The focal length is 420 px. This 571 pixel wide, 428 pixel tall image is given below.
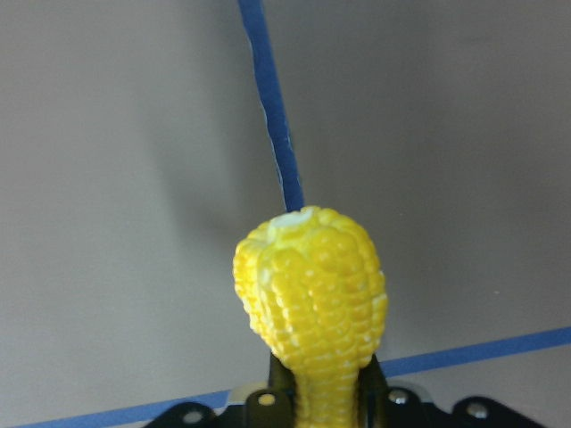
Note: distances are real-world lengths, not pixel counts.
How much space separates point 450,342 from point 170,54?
0.642ft

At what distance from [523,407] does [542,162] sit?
136 mm

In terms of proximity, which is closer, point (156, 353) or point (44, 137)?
point (44, 137)

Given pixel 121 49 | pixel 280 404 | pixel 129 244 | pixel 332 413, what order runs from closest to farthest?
pixel 280 404, pixel 332 413, pixel 121 49, pixel 129 244

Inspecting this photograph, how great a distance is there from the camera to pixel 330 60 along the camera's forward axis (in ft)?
0.587

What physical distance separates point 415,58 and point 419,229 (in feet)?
0.257

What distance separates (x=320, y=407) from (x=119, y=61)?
0.523ft

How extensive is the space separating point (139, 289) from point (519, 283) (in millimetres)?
191

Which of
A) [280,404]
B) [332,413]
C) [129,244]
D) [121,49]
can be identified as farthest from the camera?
[129,244]

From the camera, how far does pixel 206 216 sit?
0.655 ft

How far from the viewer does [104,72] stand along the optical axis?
181 mm

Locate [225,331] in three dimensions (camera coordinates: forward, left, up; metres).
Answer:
(0.217, 0.035, -0.061)

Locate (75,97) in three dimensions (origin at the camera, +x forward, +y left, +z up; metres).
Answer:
(0.184, 0.096, 0.051)

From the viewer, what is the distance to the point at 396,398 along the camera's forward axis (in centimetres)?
11.1

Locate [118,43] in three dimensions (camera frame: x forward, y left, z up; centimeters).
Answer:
(17.7, 7.4, 7.2)

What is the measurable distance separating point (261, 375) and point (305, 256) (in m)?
0.125

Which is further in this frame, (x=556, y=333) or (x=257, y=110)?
(x=556, y=333)

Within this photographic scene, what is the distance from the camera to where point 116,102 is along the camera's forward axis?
0.184 meters

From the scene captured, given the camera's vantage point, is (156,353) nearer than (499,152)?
No

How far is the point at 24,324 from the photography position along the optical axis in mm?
215

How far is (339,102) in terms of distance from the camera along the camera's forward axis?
0.184m

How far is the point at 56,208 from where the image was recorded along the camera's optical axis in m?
0.198

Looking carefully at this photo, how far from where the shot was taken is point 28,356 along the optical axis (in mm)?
220
